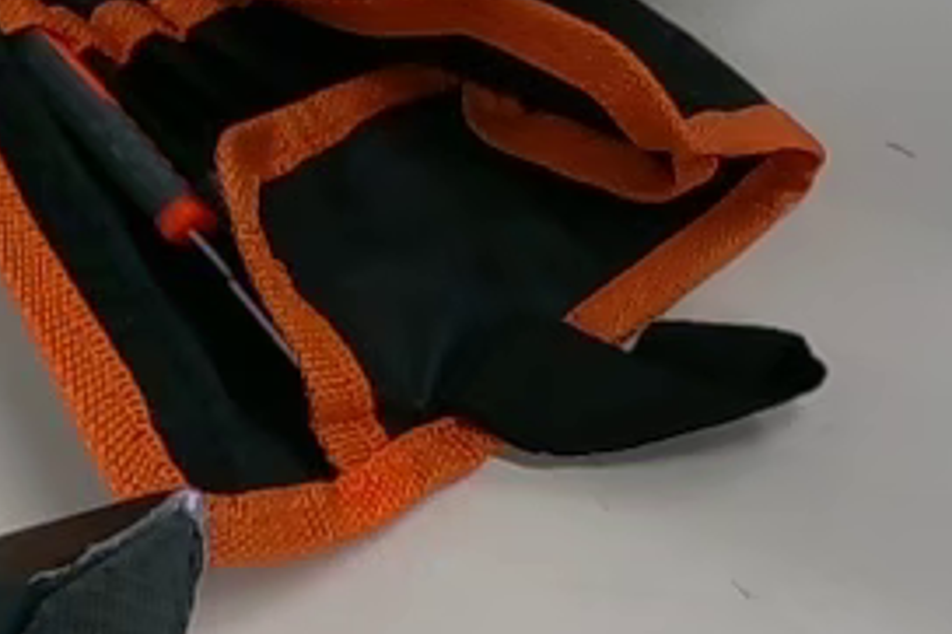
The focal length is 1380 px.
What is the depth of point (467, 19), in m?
0.22
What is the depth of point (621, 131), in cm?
22.6
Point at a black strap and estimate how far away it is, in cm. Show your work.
Position in the image: (540, 383)
Endpoints: (442, 387), (817, 387)
Size in pixels = 817 - 442 = 375 px
True size ~ 6.1 cm
Depth = focal length * true size / size in pixels = 1380 * 6.1 / 375 = 22.4 cm
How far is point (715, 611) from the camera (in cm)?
20.0
